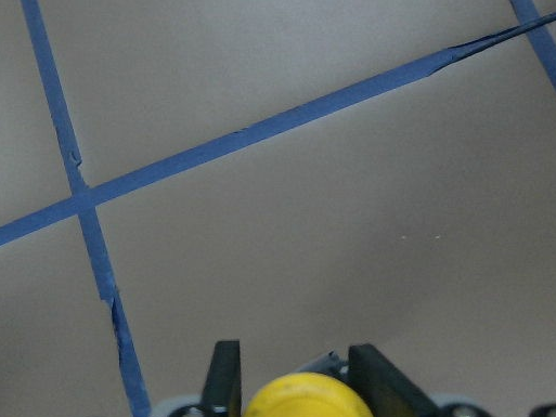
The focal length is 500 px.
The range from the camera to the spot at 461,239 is 23 centimeters.
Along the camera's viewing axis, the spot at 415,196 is 24 centimeters out.
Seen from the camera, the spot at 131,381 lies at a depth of 24 centimeters.
